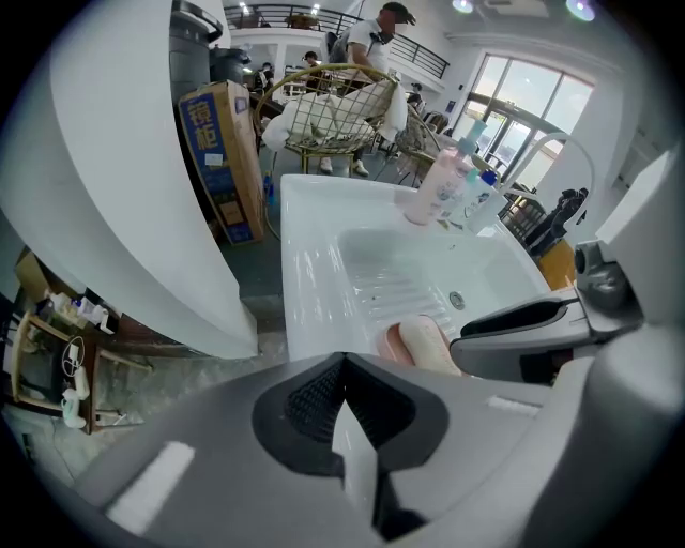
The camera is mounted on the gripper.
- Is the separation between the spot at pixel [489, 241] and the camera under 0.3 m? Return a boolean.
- False
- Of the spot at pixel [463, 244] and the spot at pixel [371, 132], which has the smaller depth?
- The spot at pixel [463, 244].
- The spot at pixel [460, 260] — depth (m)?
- 0.386 m.
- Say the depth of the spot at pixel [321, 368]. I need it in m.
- 0.084 m.
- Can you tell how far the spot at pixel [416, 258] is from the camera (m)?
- 0.312 m.
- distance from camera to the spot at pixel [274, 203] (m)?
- 0.970 m.
